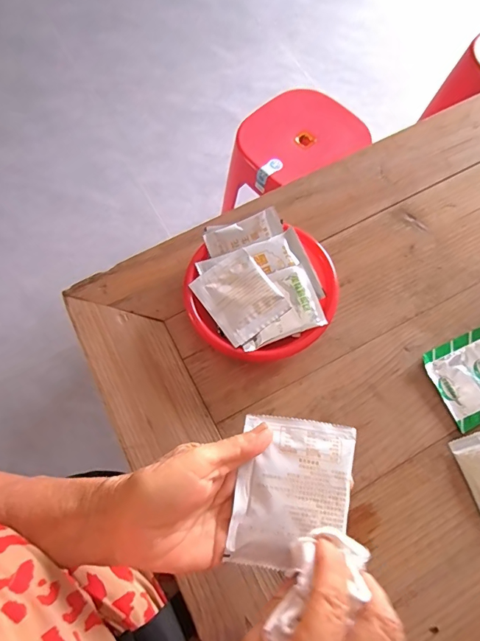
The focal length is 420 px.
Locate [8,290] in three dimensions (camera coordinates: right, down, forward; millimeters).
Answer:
(-740, -95, 1343)

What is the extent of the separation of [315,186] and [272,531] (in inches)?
13.72

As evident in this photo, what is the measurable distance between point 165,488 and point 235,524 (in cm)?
6.1

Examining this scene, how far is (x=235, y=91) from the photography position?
5.208 feet

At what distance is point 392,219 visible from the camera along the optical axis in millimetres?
447

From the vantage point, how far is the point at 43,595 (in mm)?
236

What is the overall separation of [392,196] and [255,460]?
1.073 ft

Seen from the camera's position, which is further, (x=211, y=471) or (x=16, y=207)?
(x=16, y=207)

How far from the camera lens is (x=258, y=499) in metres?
0.278

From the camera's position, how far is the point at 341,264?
1.410ft

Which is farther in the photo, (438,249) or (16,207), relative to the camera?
(16,207)

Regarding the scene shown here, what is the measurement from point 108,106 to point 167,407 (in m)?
1.587

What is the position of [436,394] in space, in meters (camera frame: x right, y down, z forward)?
(0.178, 0.067, 0.379)

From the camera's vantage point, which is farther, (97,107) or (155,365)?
(97,107)

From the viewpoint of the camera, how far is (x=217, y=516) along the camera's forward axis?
276mm

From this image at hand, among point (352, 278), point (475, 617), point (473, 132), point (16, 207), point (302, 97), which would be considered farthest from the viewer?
point (16, 207)

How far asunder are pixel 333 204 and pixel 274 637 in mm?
386

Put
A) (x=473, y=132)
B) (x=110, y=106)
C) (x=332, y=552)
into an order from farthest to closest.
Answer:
(x=110, y=106), (x=473, y=132), (x=332, y=552)

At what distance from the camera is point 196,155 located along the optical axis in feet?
4.978

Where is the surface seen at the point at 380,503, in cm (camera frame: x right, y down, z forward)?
(11.7, 15.2, 35.0)

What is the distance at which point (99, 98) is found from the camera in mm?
1676

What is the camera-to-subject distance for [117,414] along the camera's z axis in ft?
1.261

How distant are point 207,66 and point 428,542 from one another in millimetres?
1881
